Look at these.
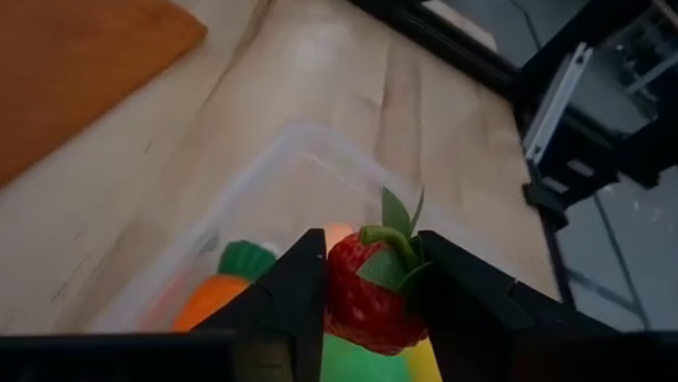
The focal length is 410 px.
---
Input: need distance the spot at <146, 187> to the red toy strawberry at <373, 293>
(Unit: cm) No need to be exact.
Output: 18
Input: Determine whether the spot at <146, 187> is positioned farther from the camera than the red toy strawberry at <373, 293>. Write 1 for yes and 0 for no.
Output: 1
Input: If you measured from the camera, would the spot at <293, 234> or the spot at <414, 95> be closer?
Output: spot at <293, 234>
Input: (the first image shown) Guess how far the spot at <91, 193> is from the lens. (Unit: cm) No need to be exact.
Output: 21
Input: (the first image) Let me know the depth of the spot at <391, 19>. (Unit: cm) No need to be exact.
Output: 50
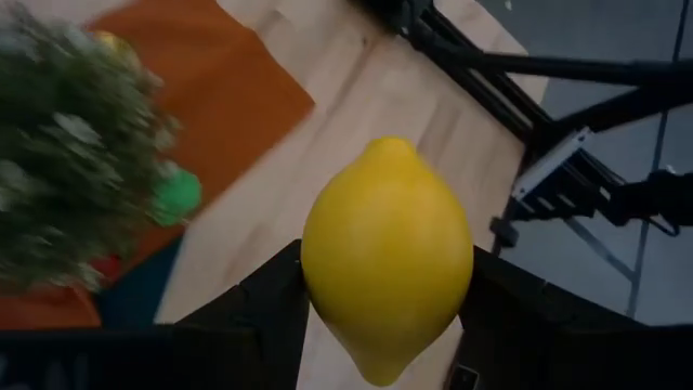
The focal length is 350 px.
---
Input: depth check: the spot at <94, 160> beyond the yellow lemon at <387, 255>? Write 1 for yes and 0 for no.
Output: 1
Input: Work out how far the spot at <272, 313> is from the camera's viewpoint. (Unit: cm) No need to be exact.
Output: 6
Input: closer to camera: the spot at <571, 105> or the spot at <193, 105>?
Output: spot at <193, 105>
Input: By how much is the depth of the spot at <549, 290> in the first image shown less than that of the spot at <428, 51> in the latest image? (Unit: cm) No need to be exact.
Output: 21
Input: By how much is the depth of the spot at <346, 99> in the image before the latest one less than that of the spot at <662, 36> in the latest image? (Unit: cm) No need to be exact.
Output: 210
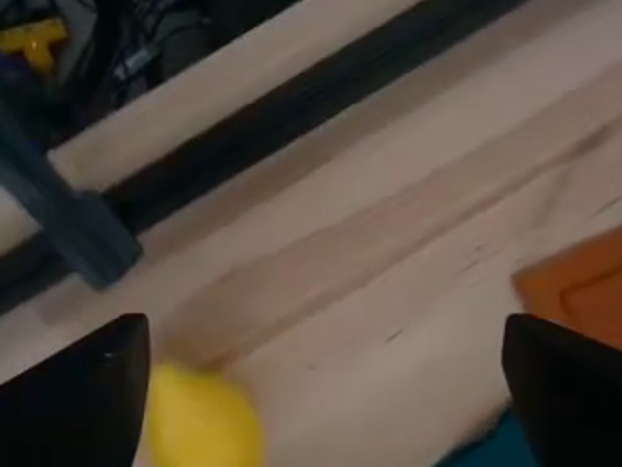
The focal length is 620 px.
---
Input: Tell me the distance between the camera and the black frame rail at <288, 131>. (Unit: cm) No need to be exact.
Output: 23
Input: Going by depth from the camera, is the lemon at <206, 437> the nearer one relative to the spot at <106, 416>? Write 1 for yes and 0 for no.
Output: 0
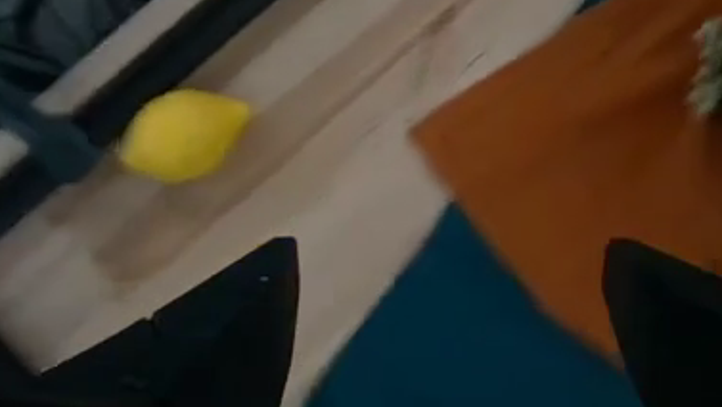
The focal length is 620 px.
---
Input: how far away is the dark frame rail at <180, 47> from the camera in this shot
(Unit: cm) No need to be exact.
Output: 31
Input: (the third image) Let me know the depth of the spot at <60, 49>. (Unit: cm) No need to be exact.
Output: 97
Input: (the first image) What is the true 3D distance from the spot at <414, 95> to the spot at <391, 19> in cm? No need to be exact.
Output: 13
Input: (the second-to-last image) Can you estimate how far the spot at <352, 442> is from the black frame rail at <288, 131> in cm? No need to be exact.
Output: 13
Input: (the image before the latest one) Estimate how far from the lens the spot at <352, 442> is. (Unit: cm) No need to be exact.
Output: 27
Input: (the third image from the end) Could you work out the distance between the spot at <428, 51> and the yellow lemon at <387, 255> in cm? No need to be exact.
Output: 57
